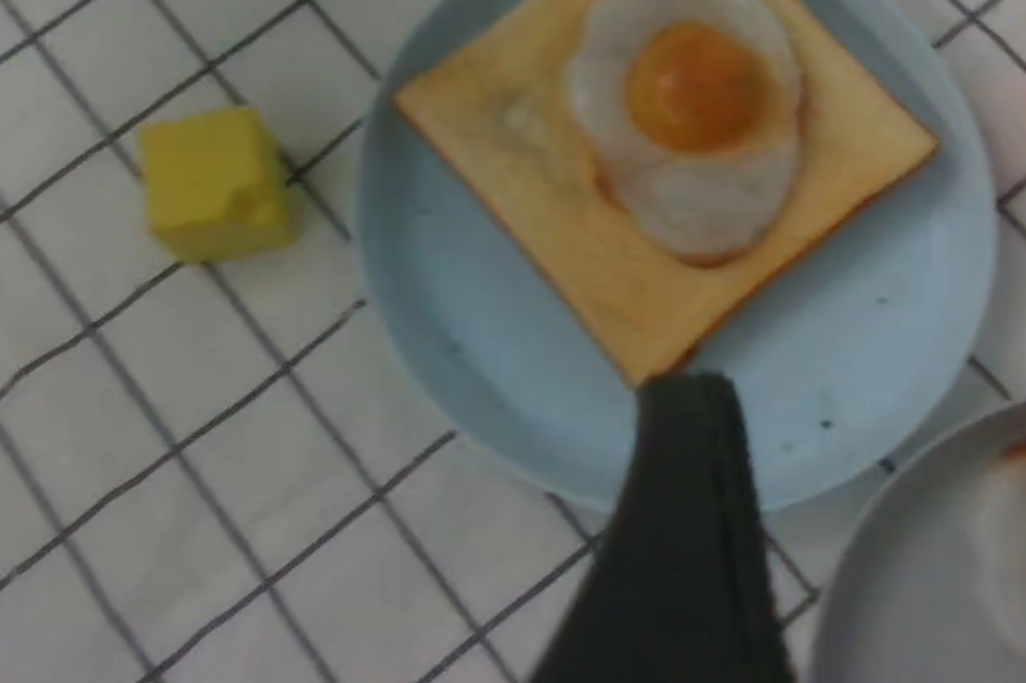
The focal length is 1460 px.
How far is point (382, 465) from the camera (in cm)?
42.7
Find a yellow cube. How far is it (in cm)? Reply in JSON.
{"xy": [212, 157], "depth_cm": 43.2}
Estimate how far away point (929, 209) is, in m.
0.438
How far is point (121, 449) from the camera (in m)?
0.435
